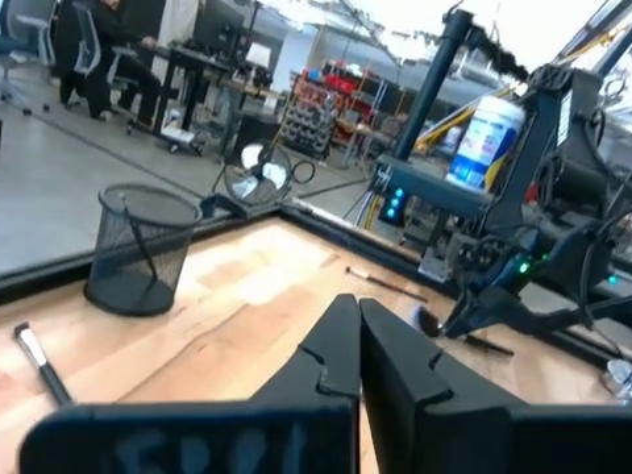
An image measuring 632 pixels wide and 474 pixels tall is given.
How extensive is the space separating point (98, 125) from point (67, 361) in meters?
3.11

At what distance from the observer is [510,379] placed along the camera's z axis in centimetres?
40.6

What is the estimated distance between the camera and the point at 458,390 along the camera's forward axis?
61 millimetres

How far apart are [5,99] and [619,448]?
3.57m

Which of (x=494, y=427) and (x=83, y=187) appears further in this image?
(x=83, y=187)

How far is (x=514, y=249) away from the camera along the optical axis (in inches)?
18.18

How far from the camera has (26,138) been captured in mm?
2407

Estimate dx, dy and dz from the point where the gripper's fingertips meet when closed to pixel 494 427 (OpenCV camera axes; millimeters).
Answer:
(5, -1, -68)

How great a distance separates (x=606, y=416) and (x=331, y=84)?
11.842 feet

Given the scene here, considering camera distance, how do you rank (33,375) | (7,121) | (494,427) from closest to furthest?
(494,427)
(33,375)
(7,121)

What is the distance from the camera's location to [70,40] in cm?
312.8

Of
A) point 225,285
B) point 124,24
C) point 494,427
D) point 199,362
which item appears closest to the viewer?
point 494,427

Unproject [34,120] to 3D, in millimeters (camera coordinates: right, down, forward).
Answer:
(-1746, -724, 2665)

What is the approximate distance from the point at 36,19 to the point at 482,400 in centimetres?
401.2

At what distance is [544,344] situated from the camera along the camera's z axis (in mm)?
501

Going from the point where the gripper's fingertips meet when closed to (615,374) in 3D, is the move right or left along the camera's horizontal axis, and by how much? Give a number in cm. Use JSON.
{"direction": "right", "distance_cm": 34.1}

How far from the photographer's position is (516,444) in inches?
1.47

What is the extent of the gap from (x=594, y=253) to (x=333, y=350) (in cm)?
46.1

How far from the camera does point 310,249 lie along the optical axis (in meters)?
0.51

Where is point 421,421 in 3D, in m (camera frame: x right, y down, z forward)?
(0.015, 0.026, 0.060)

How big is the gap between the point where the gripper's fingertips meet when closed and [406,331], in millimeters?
26

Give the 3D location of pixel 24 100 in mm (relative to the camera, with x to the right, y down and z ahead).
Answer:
(-1956, -915, 2878)

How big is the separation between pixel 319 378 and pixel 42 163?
2587 millimetres

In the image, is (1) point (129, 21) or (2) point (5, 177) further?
(1) point (129, 21)

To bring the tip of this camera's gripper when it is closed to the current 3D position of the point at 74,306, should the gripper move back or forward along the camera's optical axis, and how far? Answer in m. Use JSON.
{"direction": "forward", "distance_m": 0.196}

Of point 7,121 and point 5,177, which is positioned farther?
point 7,121

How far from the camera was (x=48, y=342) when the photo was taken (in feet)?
0.88
